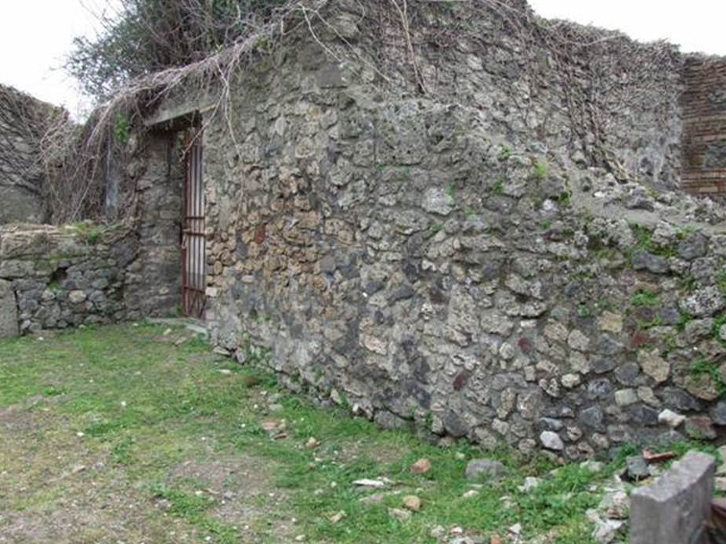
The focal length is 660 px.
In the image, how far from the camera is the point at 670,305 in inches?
122

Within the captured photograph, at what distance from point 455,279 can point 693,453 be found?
7.00 ft

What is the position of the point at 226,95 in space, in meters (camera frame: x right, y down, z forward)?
(-1.24, -1.61, 6.05)

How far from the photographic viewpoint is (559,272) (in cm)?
350

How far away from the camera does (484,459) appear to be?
3.70 m

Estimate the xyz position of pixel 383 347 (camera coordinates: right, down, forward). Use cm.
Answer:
(14, 51, 452)

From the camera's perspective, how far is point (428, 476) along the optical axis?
12.1 feet

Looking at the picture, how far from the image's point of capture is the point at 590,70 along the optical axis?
678 cm

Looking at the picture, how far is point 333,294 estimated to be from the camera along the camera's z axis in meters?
4.99

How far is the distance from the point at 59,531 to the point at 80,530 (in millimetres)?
92

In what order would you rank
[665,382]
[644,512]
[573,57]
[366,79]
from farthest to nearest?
[573,57], [366,79], [665,382], [644,512]

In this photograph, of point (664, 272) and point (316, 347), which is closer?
point (664, 272)

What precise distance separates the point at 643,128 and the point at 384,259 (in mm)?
4647

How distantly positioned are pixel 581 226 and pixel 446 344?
113 cm

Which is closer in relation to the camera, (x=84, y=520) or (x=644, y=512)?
(x=644, y=512)

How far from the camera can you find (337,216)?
16.2ft

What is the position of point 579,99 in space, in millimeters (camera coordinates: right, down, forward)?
(2166, -1720, 6588)

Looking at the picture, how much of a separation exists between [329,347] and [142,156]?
4.51 m

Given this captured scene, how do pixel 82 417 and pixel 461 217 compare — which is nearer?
pixel 461 217

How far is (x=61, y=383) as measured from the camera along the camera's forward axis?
575 cm

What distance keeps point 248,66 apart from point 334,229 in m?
1.95

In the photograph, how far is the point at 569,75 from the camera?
21.3 ft

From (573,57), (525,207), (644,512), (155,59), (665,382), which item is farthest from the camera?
(155,59)
